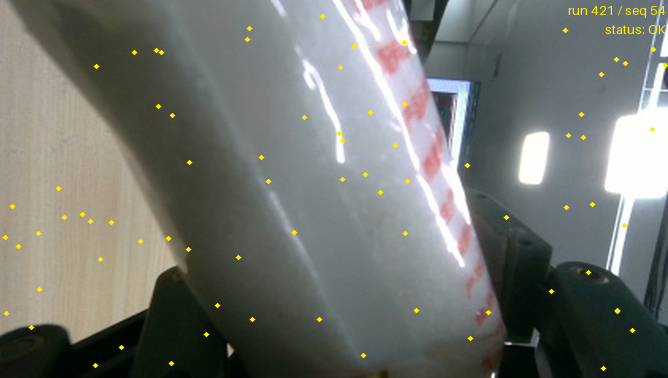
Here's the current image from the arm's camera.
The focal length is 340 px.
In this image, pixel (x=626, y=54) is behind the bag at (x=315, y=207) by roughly 66.0 inches.
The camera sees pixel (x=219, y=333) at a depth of 2.4 inches.
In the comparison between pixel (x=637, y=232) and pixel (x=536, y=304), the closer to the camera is pixel (x=536, y=304).
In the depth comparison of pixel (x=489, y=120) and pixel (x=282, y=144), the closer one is pixel (x=282, y=144).
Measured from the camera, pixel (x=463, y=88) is 93.0 inches away.
